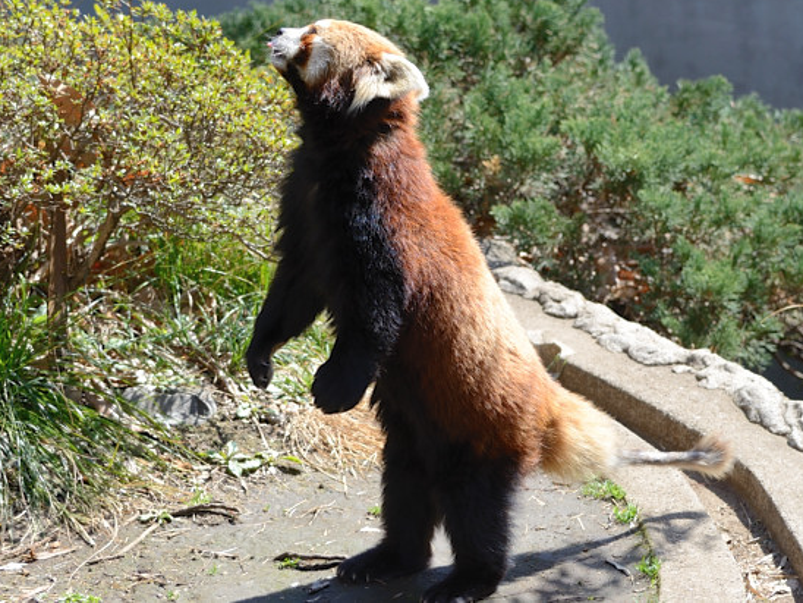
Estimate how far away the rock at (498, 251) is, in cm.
710.2
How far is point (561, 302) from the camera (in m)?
6.34
